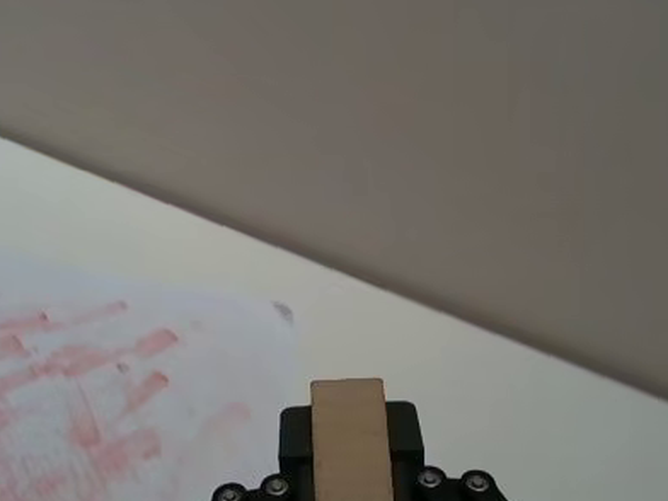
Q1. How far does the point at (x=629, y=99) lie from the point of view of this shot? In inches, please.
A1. about 11.1 in

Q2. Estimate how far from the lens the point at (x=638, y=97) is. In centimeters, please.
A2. about 27.9 cm

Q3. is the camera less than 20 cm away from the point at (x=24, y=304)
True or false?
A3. false

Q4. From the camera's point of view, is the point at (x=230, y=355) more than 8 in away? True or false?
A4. true

